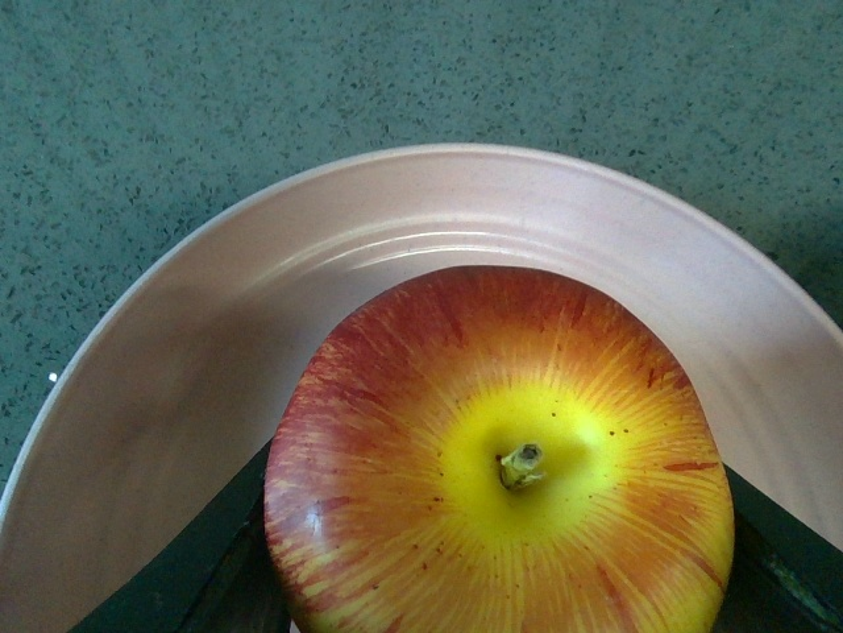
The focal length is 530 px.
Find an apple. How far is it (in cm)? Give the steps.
Location: (495, 460)
Endpoints: (271, 449), (715, 449)
Apparent size = 715 - 271 = 444 px
Real size ≈ 6.0 cm
Depth = focal length · real size / apparent size = 530 · 6.0 / 444 = 7.2 cm
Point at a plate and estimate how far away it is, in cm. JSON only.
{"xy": [174, 392], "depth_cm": 12.9}
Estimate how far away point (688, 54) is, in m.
0.21
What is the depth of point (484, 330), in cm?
7.4
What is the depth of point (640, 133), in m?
0.19
